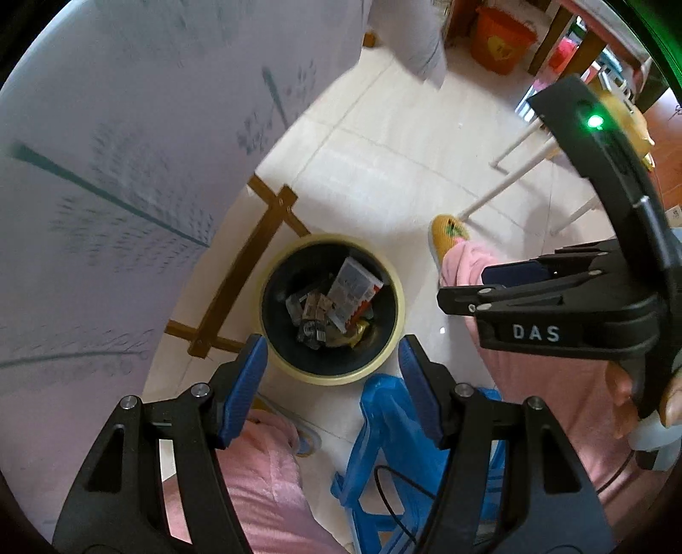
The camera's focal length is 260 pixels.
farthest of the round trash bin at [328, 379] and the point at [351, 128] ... the point at [351, 128]
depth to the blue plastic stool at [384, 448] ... 48.8 cm
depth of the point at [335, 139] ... 80.1 cm
